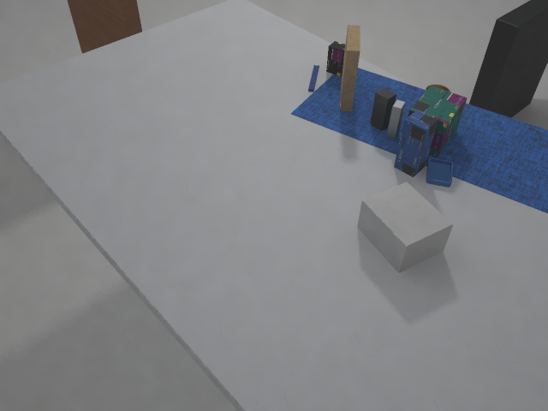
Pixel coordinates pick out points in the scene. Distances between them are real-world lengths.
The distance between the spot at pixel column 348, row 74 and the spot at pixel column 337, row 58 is 169 millimetres.
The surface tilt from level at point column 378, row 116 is 90 deg.
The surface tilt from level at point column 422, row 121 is 0 deg.
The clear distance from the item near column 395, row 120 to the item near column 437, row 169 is 93 millimetres.
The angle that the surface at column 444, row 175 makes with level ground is 1 deg.
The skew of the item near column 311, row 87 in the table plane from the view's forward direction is 10 deg.
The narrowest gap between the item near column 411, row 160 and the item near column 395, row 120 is 56 millimetres.
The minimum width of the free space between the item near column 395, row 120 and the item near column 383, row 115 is 14 millimetres.
